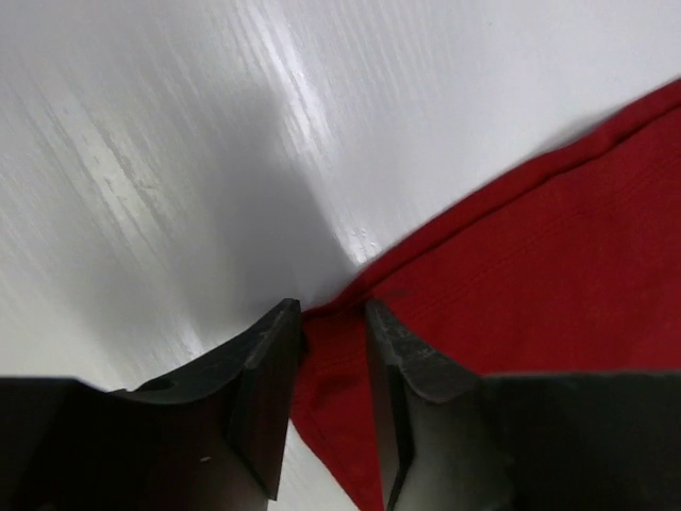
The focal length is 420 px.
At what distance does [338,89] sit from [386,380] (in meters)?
0.09

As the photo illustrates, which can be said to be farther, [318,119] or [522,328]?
[522,328]

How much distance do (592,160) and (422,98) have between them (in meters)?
0.07

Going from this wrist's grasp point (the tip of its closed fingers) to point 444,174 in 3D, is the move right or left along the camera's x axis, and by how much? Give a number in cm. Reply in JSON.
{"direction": "right", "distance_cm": 4.1}

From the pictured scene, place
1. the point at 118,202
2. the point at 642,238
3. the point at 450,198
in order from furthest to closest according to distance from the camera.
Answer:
the point at 642,238
the point at 450,198
the point at 118,202

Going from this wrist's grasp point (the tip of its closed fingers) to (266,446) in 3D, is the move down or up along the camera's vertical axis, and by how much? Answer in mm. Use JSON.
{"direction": "down", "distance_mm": 25}

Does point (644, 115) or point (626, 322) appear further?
point (626, 322)

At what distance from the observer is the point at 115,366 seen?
0.464 ft

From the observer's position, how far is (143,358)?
0.14 meters

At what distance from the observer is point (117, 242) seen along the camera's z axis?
130mm

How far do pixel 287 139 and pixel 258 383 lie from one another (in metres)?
0.08

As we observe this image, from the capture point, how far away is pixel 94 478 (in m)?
0.04

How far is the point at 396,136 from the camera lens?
139 millimetres

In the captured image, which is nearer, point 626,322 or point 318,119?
point 318,119

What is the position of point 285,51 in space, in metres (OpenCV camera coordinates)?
(-0.017, -0.063, 0.124)

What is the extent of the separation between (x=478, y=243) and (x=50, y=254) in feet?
0.47

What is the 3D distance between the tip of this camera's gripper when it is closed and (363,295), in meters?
0.01

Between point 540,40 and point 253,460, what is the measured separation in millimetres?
153

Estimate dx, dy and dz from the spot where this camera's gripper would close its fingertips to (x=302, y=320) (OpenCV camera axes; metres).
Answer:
(-0.009, 0.005, 0.000)

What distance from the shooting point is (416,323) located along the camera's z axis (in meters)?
0.16

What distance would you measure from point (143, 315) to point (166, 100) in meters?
0.07

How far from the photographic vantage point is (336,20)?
0.407 feet

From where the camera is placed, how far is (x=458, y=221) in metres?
0.15

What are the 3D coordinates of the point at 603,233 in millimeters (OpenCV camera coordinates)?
(105, -11, 167)

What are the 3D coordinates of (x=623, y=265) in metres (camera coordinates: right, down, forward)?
(0.118, 0.002, 0.174)

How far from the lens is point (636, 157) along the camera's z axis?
0.518 ft

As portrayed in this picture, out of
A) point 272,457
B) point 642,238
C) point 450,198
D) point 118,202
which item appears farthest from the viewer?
point 642,238
